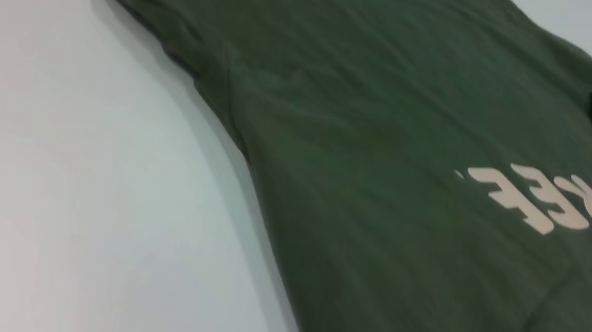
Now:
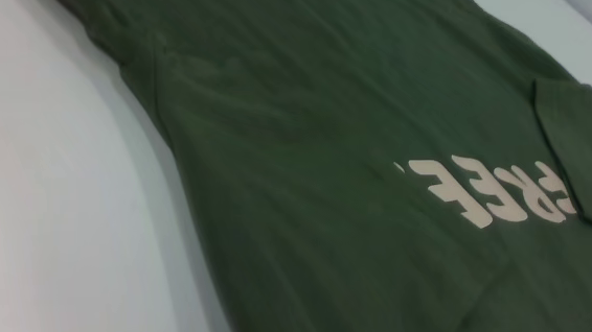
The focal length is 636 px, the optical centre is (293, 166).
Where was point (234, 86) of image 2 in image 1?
[300, 96]
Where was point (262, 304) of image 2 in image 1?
[335, 296]
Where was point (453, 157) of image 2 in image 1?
[512, 165]
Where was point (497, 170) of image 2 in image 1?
[556, 179]
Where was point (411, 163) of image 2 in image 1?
[470, 171]
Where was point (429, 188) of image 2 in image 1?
[489, 195]
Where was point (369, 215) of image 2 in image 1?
[432, 218]
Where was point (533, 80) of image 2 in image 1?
[591, 93]
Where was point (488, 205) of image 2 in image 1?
[550, 212]
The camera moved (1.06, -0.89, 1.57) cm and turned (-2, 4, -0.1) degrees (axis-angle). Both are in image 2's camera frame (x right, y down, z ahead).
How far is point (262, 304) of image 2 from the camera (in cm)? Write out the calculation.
In image 1: (335, 296)
Lens distortion: small
Corrected for the turn = (335, 296) rotated by (2, -4, 0.1) degrees = (290, 273)
Disparity in y = 273 - 304 = -31 px
Pixels from centre = 273 - 166 = 107 px
Depth = (focal length × move down - pixels from centre × move ahead) / disparity = (636 × (-0.89) - 107 × 1.57) / (-31) = (-566.04 - 167.99) / (-31) = -734.03 / (-31) = 23.7 cm
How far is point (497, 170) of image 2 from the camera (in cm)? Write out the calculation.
In image 1: (556, 179)
Lens distortion: small
Corrected for the turn = (556, 179) rotated by (2, -4, 0.1) degrees = (505, 157)
Disparity in y = 157 - 170 = -13 px
Pixels from centre = 157 - 166 = -9 px
Depth = (focal length × move down - pixels from centre × move ahead) / disparity = (636 × (-0.89) - (-9) × 1.57) / (-13) = (-566.04 - (-14.13)) / (-13) = -551.91 / (-13) = 42.5 cm
